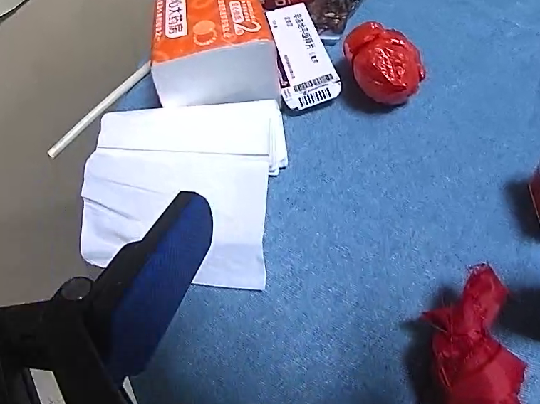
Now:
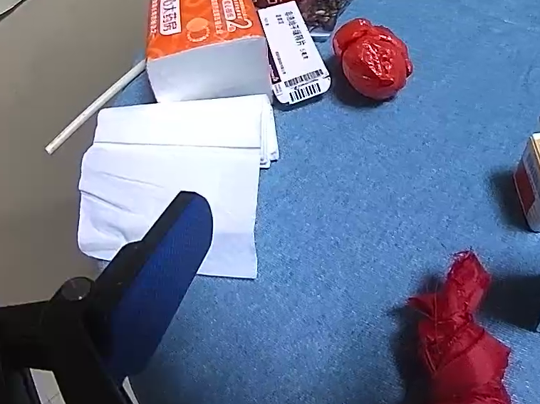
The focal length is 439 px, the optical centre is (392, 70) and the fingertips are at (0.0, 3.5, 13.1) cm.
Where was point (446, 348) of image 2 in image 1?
[461, 364]
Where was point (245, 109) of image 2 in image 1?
[253, 115]
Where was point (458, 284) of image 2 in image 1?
[474, 298]
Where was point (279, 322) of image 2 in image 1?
[289, 335]
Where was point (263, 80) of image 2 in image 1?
[272, 85]
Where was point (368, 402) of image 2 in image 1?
out of view
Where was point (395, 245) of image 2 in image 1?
[407, 256]
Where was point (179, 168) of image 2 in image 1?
[185, 175]
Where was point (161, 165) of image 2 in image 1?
[166, 172]
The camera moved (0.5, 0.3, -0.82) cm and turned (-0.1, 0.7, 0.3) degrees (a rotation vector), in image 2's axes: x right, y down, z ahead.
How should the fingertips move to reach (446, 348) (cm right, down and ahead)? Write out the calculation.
In image 1: (461, 364)
Lens distortion: too large to triangulate
Depth ≈ 17.1 cm
Right of the camera ≈ 2.5 cm
Down from the camera ≈ 12.8 cm
From the fingertips = (right, down, depth) - fingertips = (2.5, 12.8, 17.1) - (0.0, 3.5, 13.1) = (2.5, 9.3, 4.0) cm
If I closed now, would that point be between the fingertips? no
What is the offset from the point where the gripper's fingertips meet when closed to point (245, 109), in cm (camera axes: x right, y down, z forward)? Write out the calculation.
In image 1: (253, 115)
Lens distortion: small
With the camera's turn undone = (253, 115) rotated by (0.1, -0.7, -0.3) degrees = (247, 115)
Parallax in y = 115 - 109 = 6 px, too small to triangulate
Depth ≈ 28.2 cm
Right of the camera ≈ -9.9 cm
Down from the camera ≈ 2.7 cm
From the fingertips = (right, down, depth) - fingertips = (-9.9, 2.7, 28.2) - (0.0, 3.5, 13.1) = (-9.9, -0.8, 15.1) cm
If I closed now, would that point be between the fingertips? no
